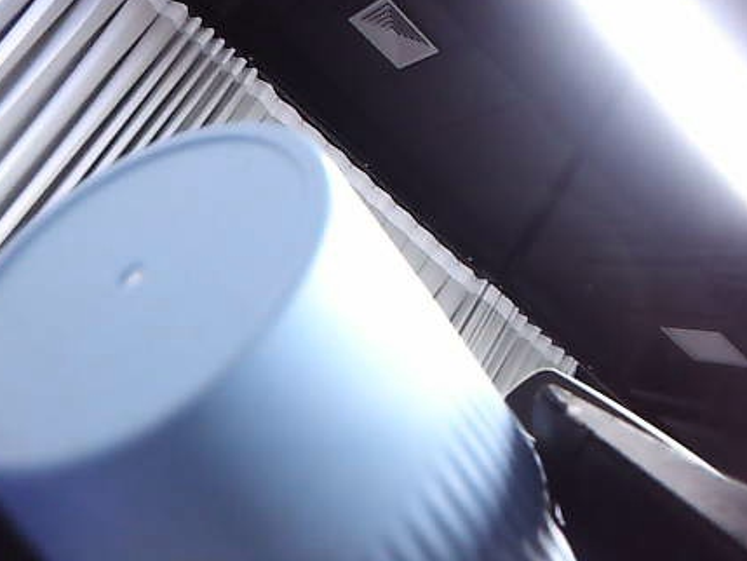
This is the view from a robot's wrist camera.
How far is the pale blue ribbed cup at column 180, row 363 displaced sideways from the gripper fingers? Left by 0.013 m
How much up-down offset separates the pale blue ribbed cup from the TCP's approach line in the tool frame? Up by 0.030 m
